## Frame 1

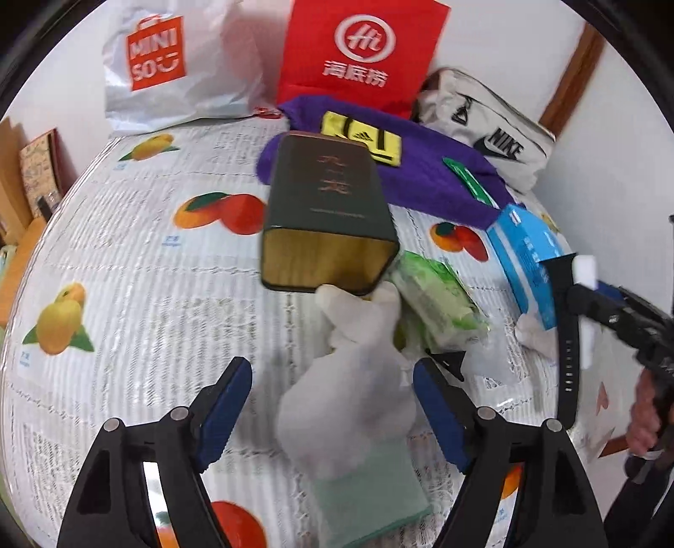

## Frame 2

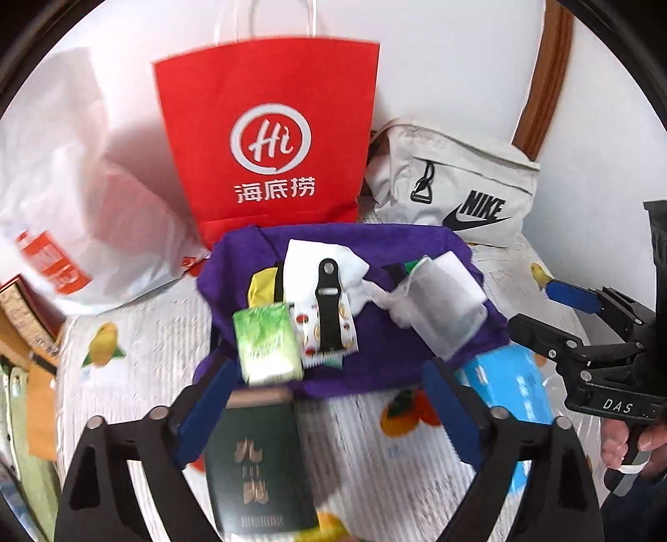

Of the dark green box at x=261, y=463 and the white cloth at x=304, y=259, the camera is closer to the dark green box.
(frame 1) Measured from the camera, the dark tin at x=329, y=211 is 13.8 cm away.
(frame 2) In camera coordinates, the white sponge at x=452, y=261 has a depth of 30.2 cm.
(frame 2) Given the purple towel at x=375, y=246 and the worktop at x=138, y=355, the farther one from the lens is the purple towel.
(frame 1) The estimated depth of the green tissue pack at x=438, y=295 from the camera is 15.3 cm.
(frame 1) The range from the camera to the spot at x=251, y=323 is 15.9 cm.
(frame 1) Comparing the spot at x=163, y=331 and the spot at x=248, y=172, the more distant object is the spot at x=248, y=172.
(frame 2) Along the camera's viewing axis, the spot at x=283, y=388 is 18.9 cm out.
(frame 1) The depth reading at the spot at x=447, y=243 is 25.0 cm.
